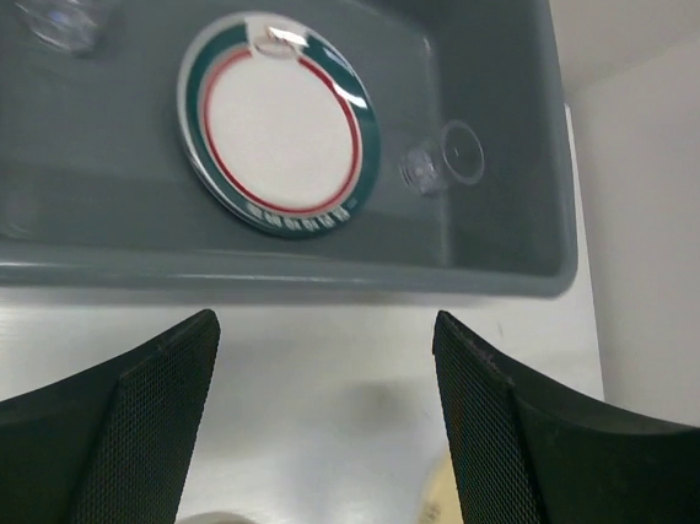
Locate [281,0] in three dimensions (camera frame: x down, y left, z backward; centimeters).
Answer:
(-26.2, 6.8, -48.0)

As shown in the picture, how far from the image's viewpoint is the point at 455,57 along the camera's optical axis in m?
0.569

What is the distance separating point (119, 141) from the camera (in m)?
0.368

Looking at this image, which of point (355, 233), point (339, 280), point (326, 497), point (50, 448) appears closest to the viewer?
point (50, 448)

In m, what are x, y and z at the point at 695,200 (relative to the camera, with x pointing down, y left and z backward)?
(-0.085, -0.480, -0.671)

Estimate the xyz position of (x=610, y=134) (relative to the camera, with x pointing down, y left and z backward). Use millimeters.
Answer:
(-203, -415, -768)

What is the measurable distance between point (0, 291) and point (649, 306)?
78.2cm

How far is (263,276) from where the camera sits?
270 mm

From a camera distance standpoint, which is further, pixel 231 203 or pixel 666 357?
pixel 666 357

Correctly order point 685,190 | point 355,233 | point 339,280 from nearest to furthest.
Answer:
point 339,280
point 355,233
point 685,190

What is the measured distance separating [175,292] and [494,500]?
13.28 inches

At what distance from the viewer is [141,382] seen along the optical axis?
92 mm

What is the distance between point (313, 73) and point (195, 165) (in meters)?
0.164

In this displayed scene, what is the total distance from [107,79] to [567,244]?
42.3 centimetres

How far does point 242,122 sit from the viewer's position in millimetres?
418

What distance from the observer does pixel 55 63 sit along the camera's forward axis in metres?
0.350

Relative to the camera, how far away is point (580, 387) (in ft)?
2.262

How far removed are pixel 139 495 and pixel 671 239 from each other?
78.6cm

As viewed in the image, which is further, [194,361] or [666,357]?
[666,357]

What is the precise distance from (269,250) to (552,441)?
0.378m

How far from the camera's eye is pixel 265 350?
1.372 feet

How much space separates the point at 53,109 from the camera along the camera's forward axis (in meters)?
0.344

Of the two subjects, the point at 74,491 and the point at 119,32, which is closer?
the point at 74,491
